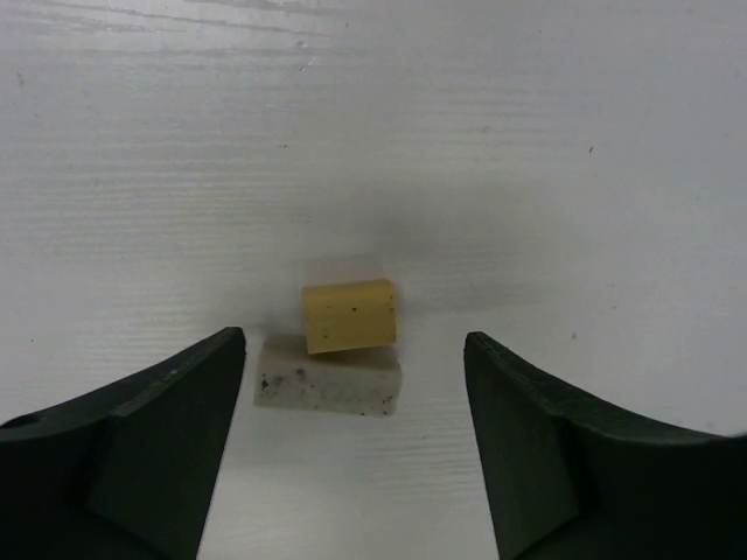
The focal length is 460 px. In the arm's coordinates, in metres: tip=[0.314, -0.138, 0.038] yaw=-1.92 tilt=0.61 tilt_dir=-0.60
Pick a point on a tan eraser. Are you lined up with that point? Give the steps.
Tan eraser: at (356, 382)
Where the gripper would land if lowered vertically: (347, 325)
Gap right in the image ≈ 0.004 m
Gap up in the image ≈ -0.024 m
Image right, in the arm's axes = (cos(yaw), sin(yaw)) = (cos(-1.92), sin(-1.92)) = (-0.342, -0.940)
Image up, in the arm's axes = (-sin(yaw), cos(yaw)) = (0.940, -0.342)
Move = gap right · image right + gap up · image up = 0.004 · (-0.342, -0.940) + (-0.024) · (0.940, -0.342) = (-0.024, 0.004) m
Target = tip + move = (0.314, -0.138) + (-0.024, 0.004) = (0.290, -0.134) m
Length of the move = √((-0.024)² + 0.004²) = 0.024 m
Lined up (within 0.02 m)? 0.024 ≥ 0.02, so no
